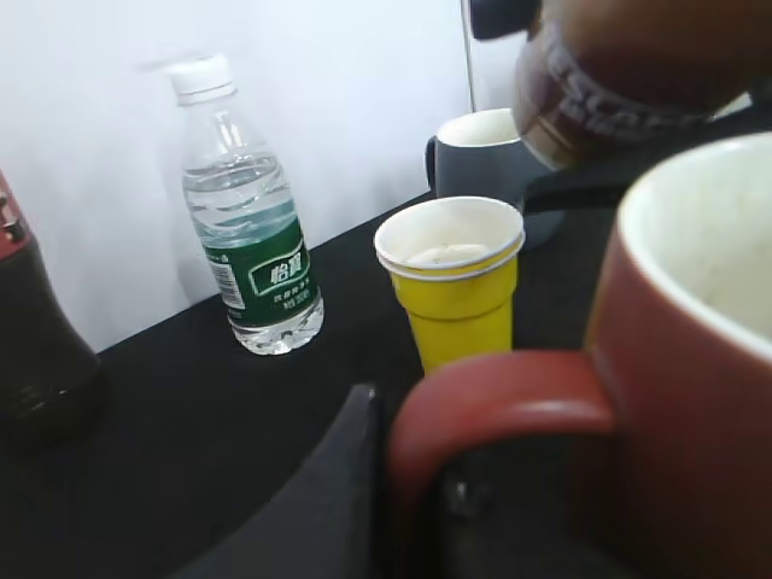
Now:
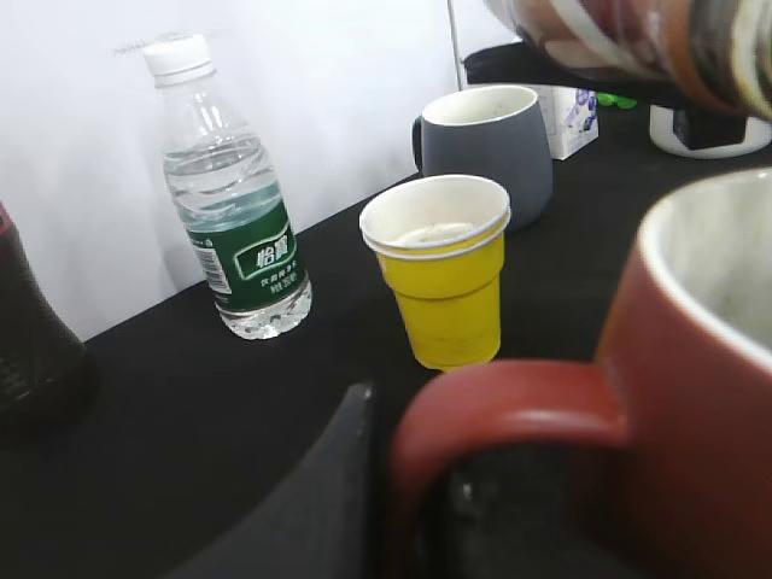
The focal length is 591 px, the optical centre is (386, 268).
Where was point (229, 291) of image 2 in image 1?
[243, 306]
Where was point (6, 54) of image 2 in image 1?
[32, 70]
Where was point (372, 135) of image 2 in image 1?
[386, 155]
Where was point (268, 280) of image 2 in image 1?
[281, 296]
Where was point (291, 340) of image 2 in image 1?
[302, 357]
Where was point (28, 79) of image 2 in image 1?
[53, 94]
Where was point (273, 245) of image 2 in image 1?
[287, 262]
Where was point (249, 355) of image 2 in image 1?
[260, 370]
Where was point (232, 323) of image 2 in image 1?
[244, 338]
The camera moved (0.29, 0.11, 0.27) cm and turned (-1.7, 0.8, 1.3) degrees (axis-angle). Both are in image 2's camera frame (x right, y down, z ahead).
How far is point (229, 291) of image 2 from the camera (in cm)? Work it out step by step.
Match in image 1: (243, 306)
Lens distortion: small
With the camera's turn undone = (243, 306) rotated by (1.7, -0.8, -1.3) degrees = (235, 292)
Parallax in x = 235 - 229 = 6 px, too small to triangulate
Estimated depth ≈ 34.9 cm
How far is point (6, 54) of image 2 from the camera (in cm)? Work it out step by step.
Match in image 1: (32, 70)
Lens distortion: small
With the camera's turn undone = (32, 70) rotated by (1.7, -0.8, -1.3) degrees = (12, 57)
Parallax in x = 12 - 6 = 6 px, too small to triangulate
Estimated depth ≈ 34.3 cm
